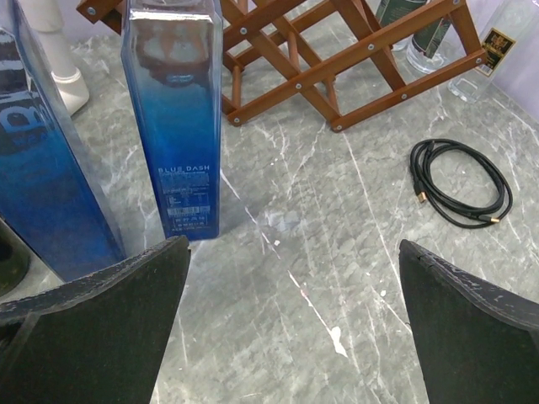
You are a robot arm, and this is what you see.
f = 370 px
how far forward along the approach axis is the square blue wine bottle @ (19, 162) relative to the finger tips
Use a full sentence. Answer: Depth-wise, along the approach, the square blue wine bottle @ (19, 162) lies in front of the fingers by 7.7 cm.
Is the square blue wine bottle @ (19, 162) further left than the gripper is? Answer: Yes
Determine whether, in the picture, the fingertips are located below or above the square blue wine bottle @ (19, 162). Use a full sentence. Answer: In the picture, the fingertips are below the square blue wine bottle @ (19, 162).
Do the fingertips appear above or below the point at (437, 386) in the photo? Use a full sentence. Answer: In the photo, the fingertips are above the point at (437, 386).
